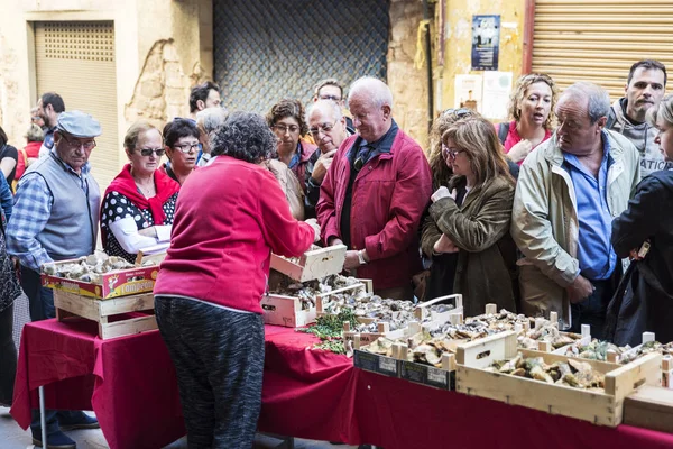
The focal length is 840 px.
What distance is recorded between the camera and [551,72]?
23.6 feet

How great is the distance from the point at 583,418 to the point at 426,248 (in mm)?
1897

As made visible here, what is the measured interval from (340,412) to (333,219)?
1594mm

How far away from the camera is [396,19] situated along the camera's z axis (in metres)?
8.09

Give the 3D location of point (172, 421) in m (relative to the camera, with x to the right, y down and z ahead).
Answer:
(-0.91, 1.09, 4.63)

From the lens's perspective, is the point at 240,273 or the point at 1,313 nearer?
the point at 240,273

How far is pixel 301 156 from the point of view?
19.3ft

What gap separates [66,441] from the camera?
4.94 meters

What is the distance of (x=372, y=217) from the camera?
16.1ft

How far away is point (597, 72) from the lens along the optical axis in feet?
22.8

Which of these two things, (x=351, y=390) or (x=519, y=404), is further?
(x=351, y=390)

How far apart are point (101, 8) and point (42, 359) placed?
7481mm

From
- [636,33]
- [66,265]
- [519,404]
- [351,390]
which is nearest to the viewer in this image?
[519,404]

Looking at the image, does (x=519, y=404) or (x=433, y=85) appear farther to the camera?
(x=433, y=85)

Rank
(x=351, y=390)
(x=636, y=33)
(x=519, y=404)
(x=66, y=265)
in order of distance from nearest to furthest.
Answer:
1. (x=519, y=404)
2. (x=351, y=390)
3. (x=66, y=265)
4. (x=636, y=33)

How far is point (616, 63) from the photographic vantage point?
22.5 ft

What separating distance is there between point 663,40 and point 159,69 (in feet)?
20.0

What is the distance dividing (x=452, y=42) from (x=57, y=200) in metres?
4.04

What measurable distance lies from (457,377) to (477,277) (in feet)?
4.32

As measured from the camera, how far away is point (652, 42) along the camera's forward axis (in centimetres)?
667

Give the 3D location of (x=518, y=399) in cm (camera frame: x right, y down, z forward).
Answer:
(68, 65, 312)

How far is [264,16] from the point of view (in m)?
9.58

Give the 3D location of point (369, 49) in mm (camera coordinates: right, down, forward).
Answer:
(341, -1795, 8625)
